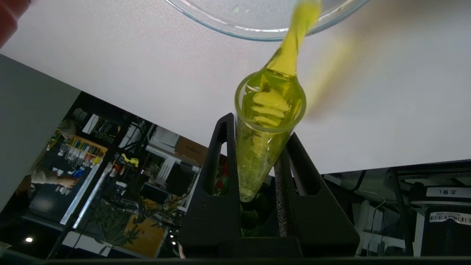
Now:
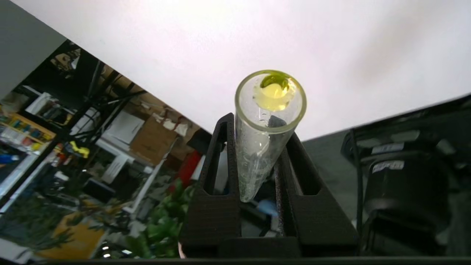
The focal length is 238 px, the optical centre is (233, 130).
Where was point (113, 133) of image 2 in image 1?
[159, 139]
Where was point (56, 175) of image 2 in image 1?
[116, 183]
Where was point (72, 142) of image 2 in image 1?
[123, 154]
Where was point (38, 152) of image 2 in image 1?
[98, 165]
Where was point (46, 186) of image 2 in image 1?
[110, 193]
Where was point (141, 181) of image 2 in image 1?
[192, 178]
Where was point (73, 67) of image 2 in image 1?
hidden
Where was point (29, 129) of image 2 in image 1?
[88, 147]
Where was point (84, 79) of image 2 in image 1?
hidden
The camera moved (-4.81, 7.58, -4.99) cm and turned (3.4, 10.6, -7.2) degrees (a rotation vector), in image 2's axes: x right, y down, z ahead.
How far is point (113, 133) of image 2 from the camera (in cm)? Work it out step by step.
Match in image 1: (159, 139)
Lens distortion: small
With the camera's turn undone = (159, 139) rotated by (-3.4, -10.6, 7.2) degrees = (105, 141)
Shift in x = 105 - 113 = -8 px, too small to triangulate
Estimated depth ≈ 251.2 cm
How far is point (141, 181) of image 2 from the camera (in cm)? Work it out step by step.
Match in image 1: (192, 178)
Lens distortion: small
With the camera's turn undone = (192, 178) rotated by (-3.4, -10.6, 7.2) degrees = (137, 187)
Shift in y = 187 - 181 = 6 px, too small to triangulate
Estimated depth ≈ 288.0 cm
